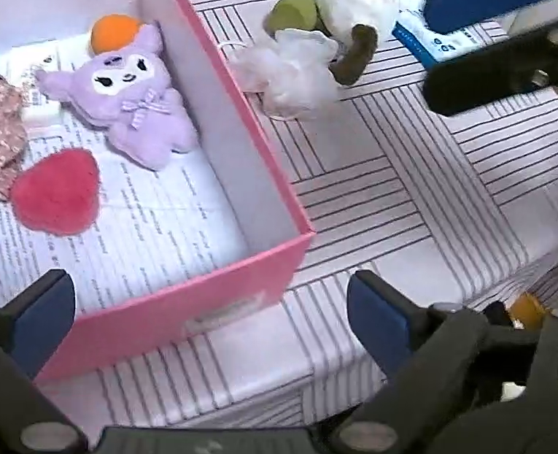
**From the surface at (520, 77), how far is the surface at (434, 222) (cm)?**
26.7 cm

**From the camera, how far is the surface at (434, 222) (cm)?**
39.7 cm

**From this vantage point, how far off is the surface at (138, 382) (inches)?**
12.2 in

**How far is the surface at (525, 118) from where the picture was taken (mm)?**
464 mm

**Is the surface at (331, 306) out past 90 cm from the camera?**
no

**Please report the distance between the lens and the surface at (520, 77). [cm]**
13.7 cm

